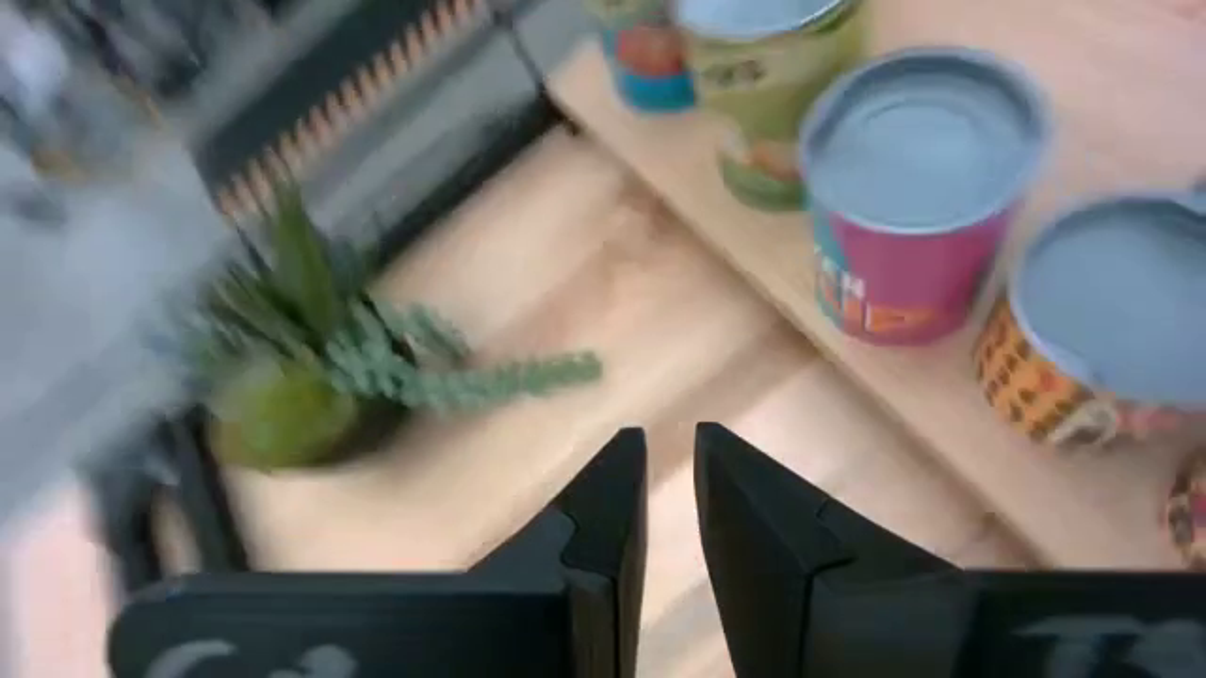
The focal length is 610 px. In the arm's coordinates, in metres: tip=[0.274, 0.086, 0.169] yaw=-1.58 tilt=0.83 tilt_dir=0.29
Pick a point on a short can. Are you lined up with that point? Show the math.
Short can: at (1090, 345)
Where the gripper would land if lowered vertically: (762, 554)
Gap right in the image ≈ 0.103 m
Gap up in the image ≈ 0.041 m
Image right, in the arm's axes = (cos(yaw), sin(yaw)) = (cos(-1.58), sin(-1.58)) = (-0.009, -1.000)
Image up, in the arm's axes = (-sin(yaw), cos(yaw)) = (1.000, -0.009)
Move = gap right · image right + gap up · image up = 0.103 · (-0.009, -1.000) + 0.041 · (1.000, -0.009) = (0.040, -0.103) m
New position = tip + move = (0.274, 0.086) + (0.040, -0.103) = (0.314, -0.017) m
Distance to move = √(0.040² + (-0.103)²) = 0.110 m
Lined up (within 0.02 m)? 0.110 ≥ 0.02, so no
